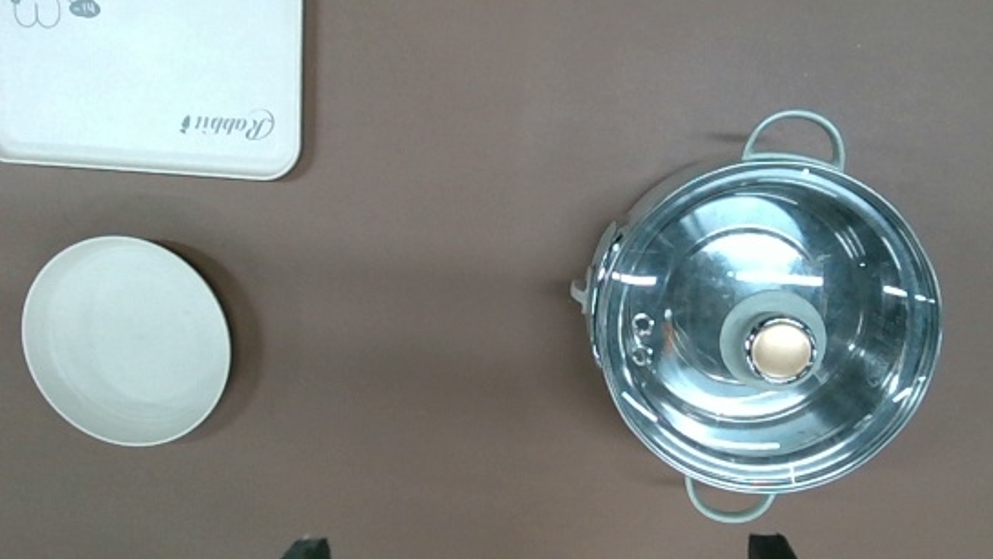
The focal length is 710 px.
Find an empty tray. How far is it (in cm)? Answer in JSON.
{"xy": [146, 44], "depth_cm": 62.4}
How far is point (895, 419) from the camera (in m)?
0.50
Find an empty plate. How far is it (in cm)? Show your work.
Location: (130, 339)
Edge pixels: (48, 263), (205, 420)
Apparent span = √((205 − 48)² + (420 − 263)²) = 222 px
Physical span ≈ 20.5 cm
Distance from the camera = focal length × physical span ÷ apparent span = 710 × 20.5 ÷ 222 = 65.6 cm
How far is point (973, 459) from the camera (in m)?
0.63
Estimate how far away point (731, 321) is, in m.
0.47
